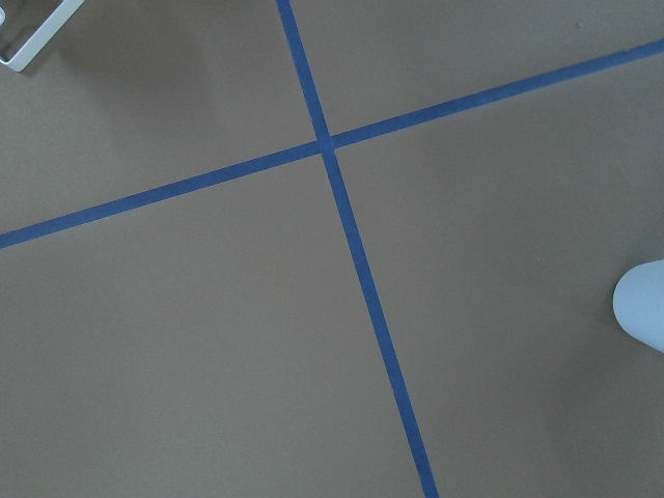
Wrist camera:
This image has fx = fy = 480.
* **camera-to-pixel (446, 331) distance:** 0.351m
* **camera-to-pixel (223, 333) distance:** 0.353m
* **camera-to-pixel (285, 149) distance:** 0.356m
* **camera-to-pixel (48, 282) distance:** 0.355m
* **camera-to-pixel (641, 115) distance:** 0.353m
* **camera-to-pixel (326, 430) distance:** 0.351m
